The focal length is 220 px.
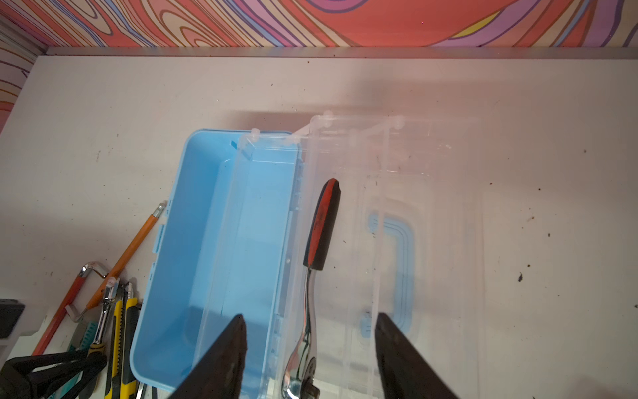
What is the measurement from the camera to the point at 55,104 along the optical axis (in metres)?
0.481

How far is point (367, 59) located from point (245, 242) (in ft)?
1.033

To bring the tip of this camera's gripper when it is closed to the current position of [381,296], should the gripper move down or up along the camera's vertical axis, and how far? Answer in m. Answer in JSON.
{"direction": "down", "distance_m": 0.057}

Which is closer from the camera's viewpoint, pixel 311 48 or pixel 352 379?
pixel 352 379

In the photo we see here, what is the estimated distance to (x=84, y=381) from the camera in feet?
0.937

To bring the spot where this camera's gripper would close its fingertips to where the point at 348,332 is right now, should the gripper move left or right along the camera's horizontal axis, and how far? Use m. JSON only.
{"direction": "right", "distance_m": 0.050}

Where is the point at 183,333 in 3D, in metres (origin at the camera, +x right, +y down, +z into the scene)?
(-0.164, 0.168, 0.299)

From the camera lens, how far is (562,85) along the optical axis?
0.900ft

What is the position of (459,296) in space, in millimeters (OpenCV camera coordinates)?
(170, 101, 246)

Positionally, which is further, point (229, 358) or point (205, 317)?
point (205, 317)

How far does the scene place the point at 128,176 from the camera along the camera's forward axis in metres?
0.390

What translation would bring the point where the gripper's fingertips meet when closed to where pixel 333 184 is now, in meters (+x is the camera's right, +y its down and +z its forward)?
(0.023, -0.061, 0.083)

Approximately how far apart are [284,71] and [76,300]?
1.582 feet

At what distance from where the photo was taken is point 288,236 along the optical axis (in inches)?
11.55

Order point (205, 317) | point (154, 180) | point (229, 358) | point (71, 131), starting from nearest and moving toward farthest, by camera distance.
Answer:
point (229, 358)
point (205, 317)
point (154, 180)
point (71, 131)

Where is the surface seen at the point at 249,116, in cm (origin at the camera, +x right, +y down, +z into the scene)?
(-9.2, -12.5, 36.3)

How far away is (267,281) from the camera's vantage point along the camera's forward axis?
293 millimetres

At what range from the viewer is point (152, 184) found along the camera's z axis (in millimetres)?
374

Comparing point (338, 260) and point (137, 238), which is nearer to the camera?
point (338, 260)

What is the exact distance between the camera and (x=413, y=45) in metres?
0.344

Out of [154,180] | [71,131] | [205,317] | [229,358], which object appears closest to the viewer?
[229,358]

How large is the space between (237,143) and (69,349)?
0.370m

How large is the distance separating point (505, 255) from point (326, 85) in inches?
12.18

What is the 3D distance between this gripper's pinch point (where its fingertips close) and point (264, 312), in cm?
21.6

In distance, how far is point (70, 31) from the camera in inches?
19.24

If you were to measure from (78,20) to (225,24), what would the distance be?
333mm

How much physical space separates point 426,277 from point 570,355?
0.137 meters
